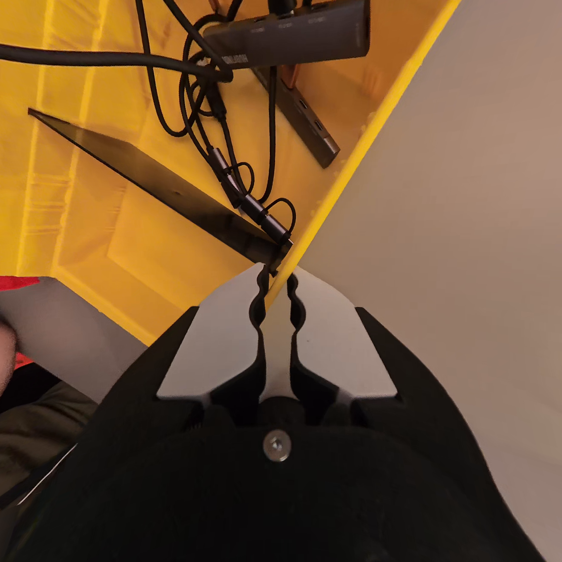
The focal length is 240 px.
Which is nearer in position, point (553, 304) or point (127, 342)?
point (553, 304)

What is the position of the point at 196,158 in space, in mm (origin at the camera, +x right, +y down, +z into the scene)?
(-77, -112, 215)

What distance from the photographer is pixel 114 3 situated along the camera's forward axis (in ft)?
0.518

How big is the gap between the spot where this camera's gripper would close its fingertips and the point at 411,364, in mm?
90

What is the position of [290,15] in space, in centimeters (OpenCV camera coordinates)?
(0.5, -13.5, 11.9)

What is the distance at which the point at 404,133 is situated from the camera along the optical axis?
17.5cm

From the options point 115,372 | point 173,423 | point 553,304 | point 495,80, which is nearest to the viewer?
point 173,423

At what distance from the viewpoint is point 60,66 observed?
157 millimetres

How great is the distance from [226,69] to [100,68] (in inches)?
4.26

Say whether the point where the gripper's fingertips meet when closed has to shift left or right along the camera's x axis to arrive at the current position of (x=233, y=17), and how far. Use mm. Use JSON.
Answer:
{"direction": "left", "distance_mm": 30}

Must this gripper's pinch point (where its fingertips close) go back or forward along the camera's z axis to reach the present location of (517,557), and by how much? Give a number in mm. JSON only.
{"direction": "back", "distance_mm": 106}

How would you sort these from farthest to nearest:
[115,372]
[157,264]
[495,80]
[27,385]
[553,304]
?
1. [27,385]
2. [115,372]
3. [157,264]
4. [553,304]
5. [495,80]

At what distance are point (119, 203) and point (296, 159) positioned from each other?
18.5cm

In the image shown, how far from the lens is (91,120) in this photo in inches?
7.35

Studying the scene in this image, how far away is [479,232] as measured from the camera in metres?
0.178

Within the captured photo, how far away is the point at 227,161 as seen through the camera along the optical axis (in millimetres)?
208

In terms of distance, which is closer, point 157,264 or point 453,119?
point 453,119

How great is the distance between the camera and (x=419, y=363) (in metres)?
0.073

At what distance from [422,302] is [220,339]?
0.187m

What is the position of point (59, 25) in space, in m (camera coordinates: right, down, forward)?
(-0.138, -0.159, 0.146)

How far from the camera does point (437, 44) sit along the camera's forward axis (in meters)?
0.157

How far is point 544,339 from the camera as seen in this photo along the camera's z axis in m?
0.186

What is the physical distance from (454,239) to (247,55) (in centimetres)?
19.1

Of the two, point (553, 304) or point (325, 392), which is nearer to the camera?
point (325, 392)

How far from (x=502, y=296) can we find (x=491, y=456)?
15.8cm

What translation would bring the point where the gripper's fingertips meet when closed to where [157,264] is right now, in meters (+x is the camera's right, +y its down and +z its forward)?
(-0.131, -0.011, 0.109)

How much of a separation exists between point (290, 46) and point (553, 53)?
0.539 feet
